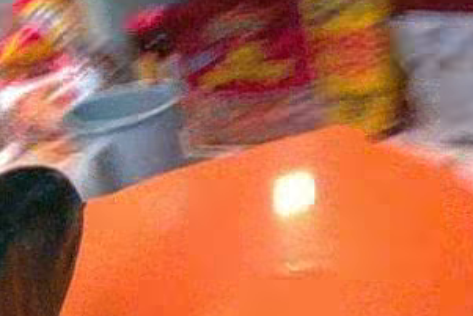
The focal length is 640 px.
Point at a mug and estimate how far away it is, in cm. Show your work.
Position in the image: (129, 126)
Endpoints: (83, 144), (179, 132)
Span in the image = √((179 − 83)² + (144 − 132)²) = 97 px
Real span ≈ 6.1 cm
Distance = focal length × real span ÷ span in the image = 640 × 6.1 ÷ 97 = 40.2 cm
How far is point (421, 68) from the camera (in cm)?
43.1
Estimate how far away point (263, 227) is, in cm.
32.1
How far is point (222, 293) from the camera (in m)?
0.308
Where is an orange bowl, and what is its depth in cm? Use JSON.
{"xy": [304, 271], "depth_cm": 31.1}
